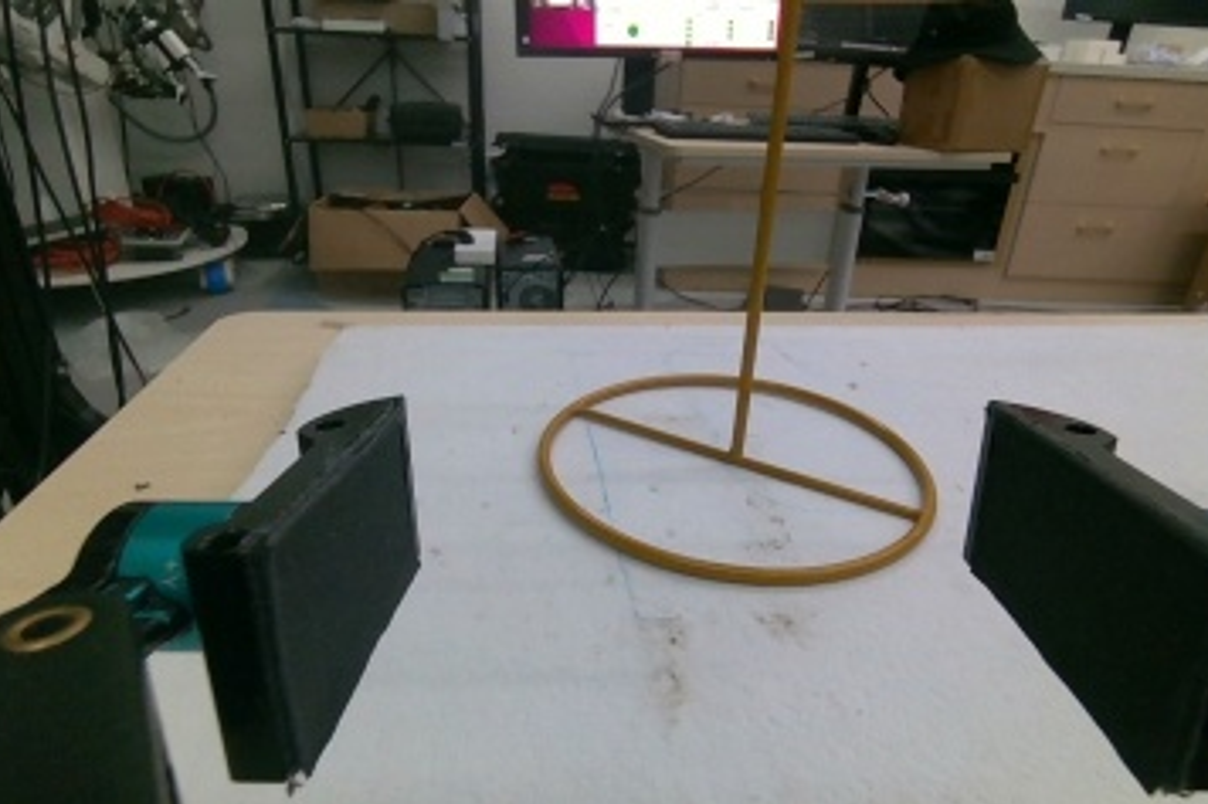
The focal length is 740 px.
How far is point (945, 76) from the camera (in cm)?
151.2
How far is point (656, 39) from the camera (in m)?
1.66
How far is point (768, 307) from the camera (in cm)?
243.4
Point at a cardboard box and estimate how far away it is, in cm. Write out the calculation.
Pixel: (972, 96)
Edges: (902, 96), (1033, 113)
Apparent size = √((1033 − 902)² + (113 − 96)²) = 132 px
Actual size ≈ 28.1 cm
Distance from the camera = focal length × actual size / apparent size = 740 × 28.1 / 132 = 157.5 cm
